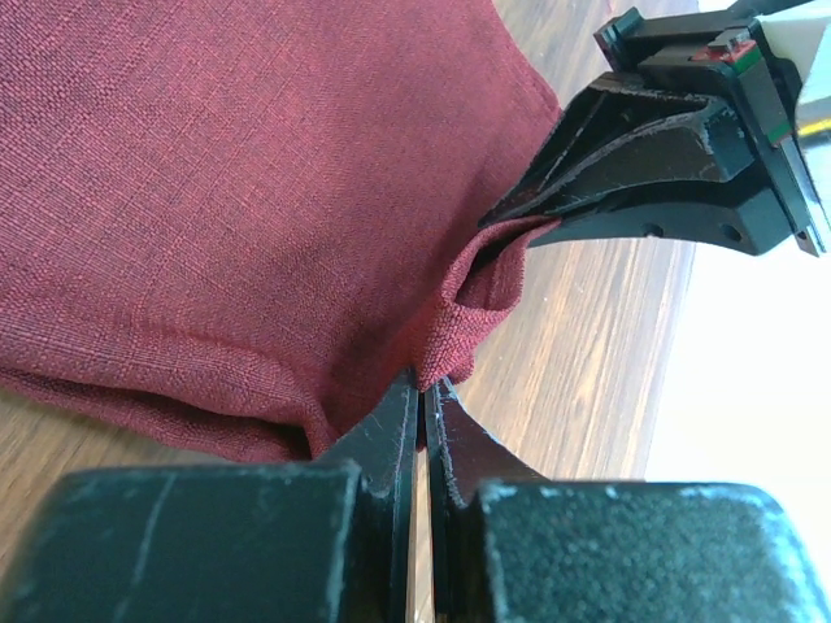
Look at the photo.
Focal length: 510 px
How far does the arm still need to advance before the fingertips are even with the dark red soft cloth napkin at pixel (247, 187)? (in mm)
52 mm
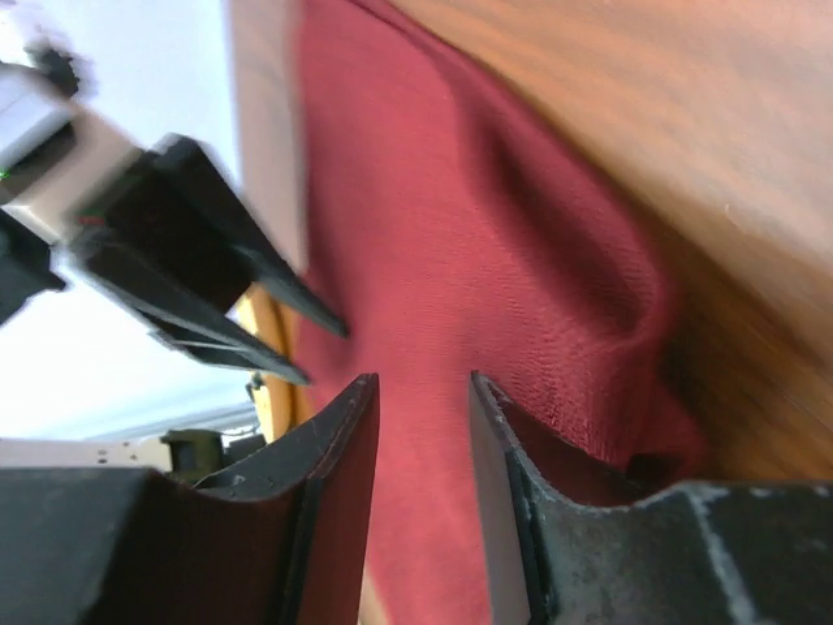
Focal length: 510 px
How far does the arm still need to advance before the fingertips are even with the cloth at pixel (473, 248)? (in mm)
33 mm
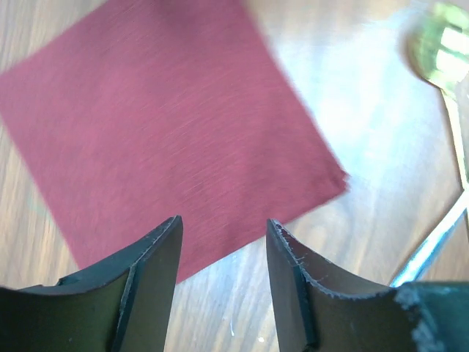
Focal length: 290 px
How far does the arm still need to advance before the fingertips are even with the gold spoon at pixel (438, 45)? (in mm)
134 mm
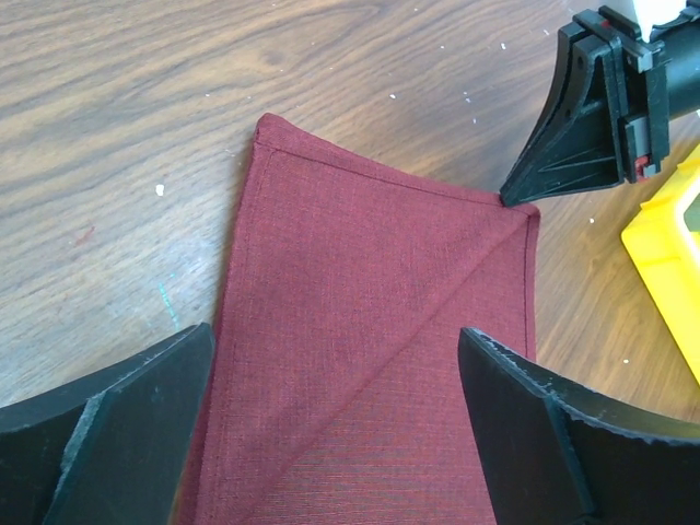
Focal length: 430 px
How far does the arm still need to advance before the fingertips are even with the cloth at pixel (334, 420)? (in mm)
19 mm
